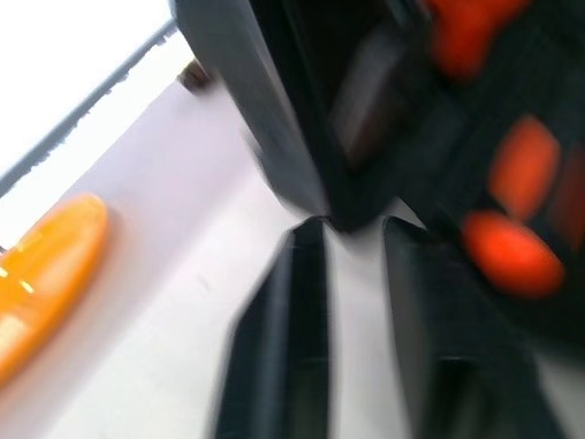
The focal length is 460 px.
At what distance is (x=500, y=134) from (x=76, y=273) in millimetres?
271

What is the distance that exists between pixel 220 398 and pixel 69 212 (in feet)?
1.19

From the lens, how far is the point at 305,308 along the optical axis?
0.07 meters

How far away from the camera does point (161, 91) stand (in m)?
0.49

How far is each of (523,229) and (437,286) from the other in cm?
4.9

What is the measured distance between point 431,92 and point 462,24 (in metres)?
0.03

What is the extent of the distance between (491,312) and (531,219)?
0.169 feet

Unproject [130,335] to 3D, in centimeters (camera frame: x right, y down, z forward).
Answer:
(-7.5, 5.5, 21.8)

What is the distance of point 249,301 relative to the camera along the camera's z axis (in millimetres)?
74

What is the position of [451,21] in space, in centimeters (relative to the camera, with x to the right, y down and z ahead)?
(4.7, -5.9, 13.0)

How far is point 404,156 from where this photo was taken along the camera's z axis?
0.402 feet

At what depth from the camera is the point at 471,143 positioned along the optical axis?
0.395 ft

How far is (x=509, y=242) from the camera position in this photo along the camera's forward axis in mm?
106

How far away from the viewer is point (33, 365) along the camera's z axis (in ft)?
0.85

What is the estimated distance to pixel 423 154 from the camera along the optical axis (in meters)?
0.12

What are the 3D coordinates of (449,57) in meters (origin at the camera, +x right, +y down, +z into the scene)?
(0.045, -0.047, 0.128)

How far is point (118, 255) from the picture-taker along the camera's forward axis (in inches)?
11.33
